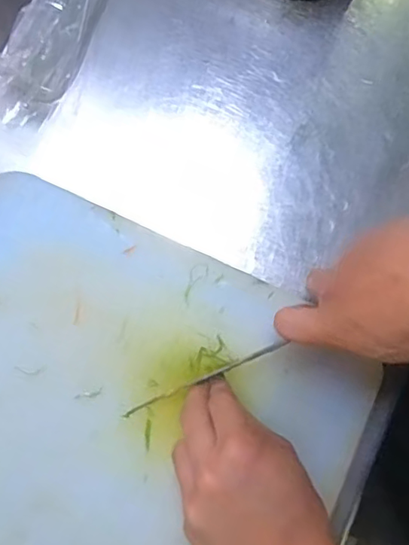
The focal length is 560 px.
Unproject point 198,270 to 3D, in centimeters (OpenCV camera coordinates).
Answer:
(-0.5, -0.2, 43.1)

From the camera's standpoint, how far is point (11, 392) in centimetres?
41.4

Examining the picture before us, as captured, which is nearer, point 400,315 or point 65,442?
point 400,315

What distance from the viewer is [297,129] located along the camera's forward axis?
476mm

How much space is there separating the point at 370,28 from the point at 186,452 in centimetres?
39.2

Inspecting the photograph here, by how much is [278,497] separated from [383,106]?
0.33 metres

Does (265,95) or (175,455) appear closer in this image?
(175,455)

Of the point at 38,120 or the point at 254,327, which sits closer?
the point at 254,327

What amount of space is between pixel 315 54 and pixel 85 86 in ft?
0.67

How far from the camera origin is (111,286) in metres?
0.43

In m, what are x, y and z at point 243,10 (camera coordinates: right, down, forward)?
(0.035, -0.237, 0.486)

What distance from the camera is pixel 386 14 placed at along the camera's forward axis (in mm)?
494

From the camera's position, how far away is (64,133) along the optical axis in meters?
0.47

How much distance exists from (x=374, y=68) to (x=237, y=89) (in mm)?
124

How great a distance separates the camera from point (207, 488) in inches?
12.67

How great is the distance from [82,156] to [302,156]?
186 millimetres

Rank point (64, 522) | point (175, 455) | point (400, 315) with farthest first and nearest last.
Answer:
point (64, 522)
point (175, 455)
point (400, 315)

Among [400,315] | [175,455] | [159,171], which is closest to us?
[400,315]

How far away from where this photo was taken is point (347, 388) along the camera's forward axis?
0.43 m

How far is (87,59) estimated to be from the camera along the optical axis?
0.47 m

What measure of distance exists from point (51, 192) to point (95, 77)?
117 millimetres

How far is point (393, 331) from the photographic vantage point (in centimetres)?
32.0

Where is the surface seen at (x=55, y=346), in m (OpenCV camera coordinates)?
(-0.112, 0.055, 0.421)
